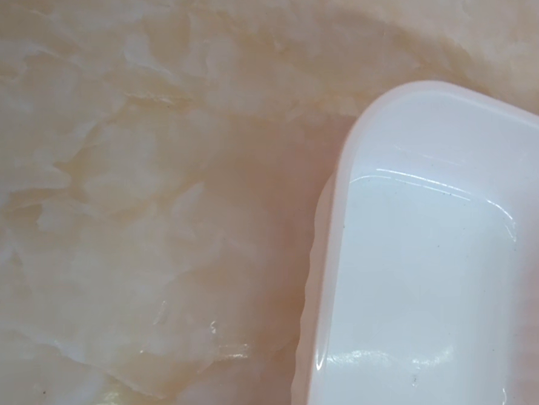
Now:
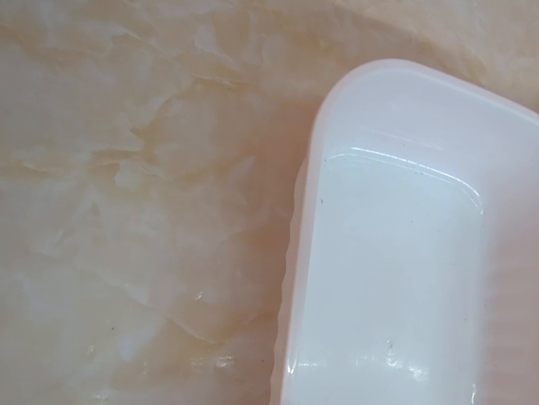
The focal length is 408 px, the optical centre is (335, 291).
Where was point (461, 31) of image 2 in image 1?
[442, 17]
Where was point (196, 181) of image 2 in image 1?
[134, 217]
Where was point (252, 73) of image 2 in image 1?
[195, 87]
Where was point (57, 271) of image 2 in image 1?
out of view
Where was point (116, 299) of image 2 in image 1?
[47, 359]
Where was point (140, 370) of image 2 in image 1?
out of view
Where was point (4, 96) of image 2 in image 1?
out of view
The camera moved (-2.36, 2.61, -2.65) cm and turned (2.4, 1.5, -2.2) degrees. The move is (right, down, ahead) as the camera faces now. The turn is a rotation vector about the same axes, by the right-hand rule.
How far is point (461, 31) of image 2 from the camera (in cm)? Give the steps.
Match in image 1: (442, 17)
Lens distortion: small, but non-square pixels can throw off triangulation
Estimated depth ≈ 28.1 cm
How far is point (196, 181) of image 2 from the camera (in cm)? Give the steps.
Match in image 1: (134, 217)
Lens distortion: small, but non-square pixels can throw off triangulation
Estimated depth ≈ 21.2 cm
